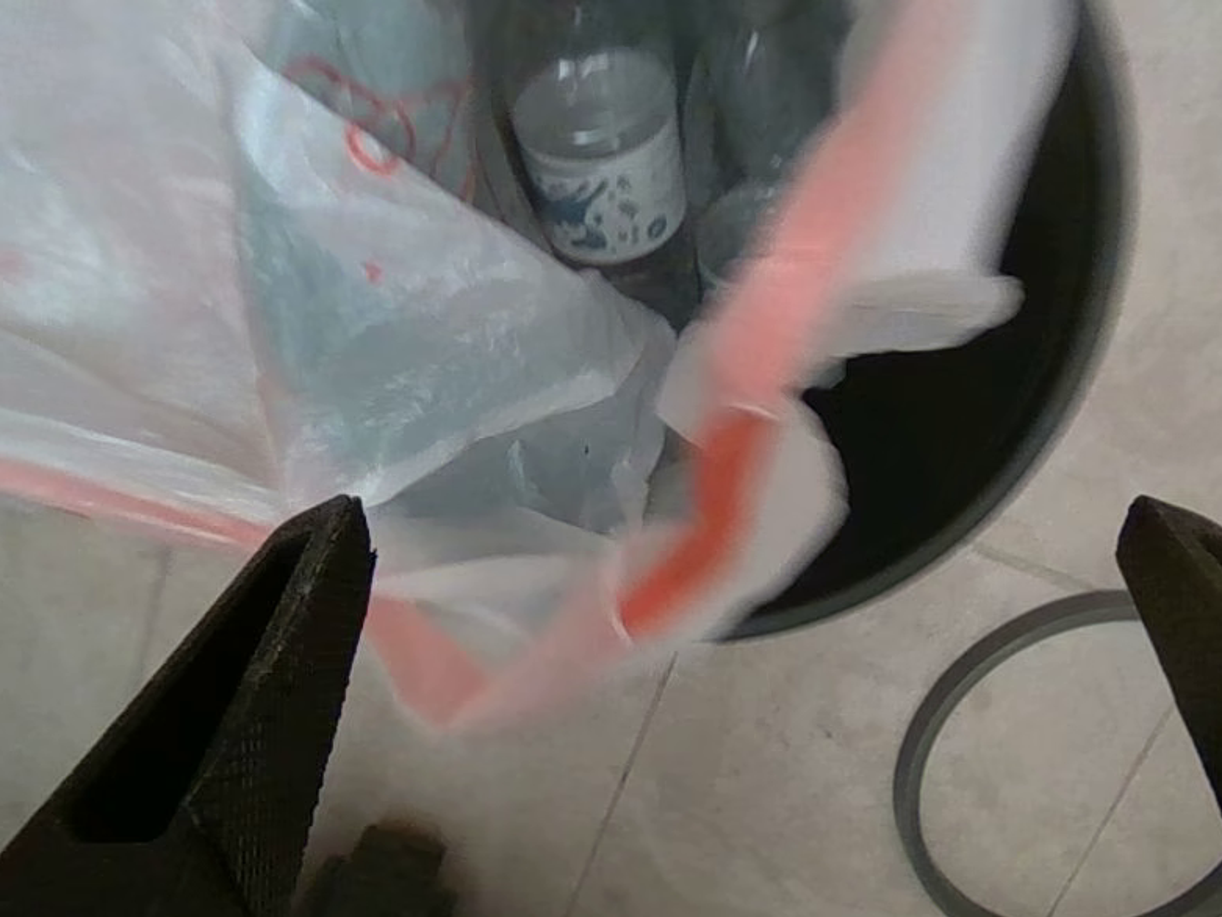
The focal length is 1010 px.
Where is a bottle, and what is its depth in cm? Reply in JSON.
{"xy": [607, 190], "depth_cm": 39.4}
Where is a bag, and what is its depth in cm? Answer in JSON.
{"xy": [107, 287], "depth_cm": 52.1}
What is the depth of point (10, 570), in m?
0.601
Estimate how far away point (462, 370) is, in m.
0.301
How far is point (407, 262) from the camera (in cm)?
29.1
